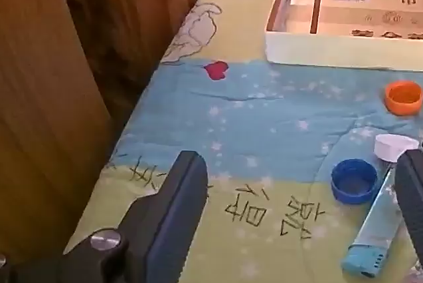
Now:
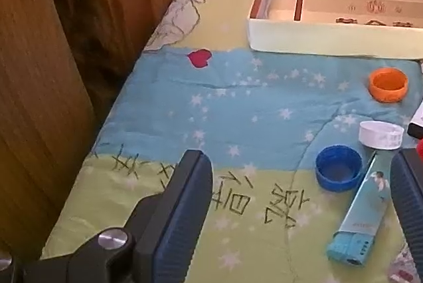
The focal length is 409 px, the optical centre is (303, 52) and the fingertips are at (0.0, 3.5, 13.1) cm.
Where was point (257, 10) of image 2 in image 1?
[274, 21]
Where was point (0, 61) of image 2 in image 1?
[17, 71]
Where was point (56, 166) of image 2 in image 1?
[76, 175]
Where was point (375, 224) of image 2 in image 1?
[389, 237]
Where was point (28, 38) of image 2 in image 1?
[46, 49]
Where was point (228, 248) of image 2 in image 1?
[246, 259]
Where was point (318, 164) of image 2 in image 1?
[334, 177]
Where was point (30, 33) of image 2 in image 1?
[48, 43]
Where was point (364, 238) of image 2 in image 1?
[378, 251]
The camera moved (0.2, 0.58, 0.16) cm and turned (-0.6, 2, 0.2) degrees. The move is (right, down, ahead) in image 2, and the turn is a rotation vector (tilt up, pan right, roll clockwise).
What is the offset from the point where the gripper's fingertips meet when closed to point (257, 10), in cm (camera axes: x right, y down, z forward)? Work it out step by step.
Match in image 1: (274, 21)
Lens distortion: small
Without the rotation = (274, 21) rotated by (0.6, -2, -0.2) degrees = (259, 17)
Parallax in y = 17 - 10 = 7 px, too small to triangulate
Estimated depth ≈ 37.4 cm
Right of the camera = (x - centre x) · depth / focal length = (257 - 303) · 37.4 / 409 = -4.2 cm
Down from the camera = (y - centre y) · depth / focal length = (10 - 52) · 37.4 / 409 = -3.8 cm
Offset = (right, down, depth) - fingertips = (-4.2, -3.8, 37.4) - (0.0, 3.5, 13.1) = (-4.2, -7.3, 24.3) cm
Would the fingertips close on that exact spot? no
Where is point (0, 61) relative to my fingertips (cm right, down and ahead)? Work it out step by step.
Match in image 1: (17, 71)
Lens distortion: too large to triangulate
Estimated depth ≈ 19.1 cm
Right of the camera ≈ -17.8 cm
Down from the camera ≈ 0.5 cm
Offset = (right, down, depth) - fingertips = (-17.8, 0.5, 19.1) - (0.0, 3.5, 13.1) = (-17.8, -3.0, 6.0) cm
Would the fingertips close on that exact spot? no
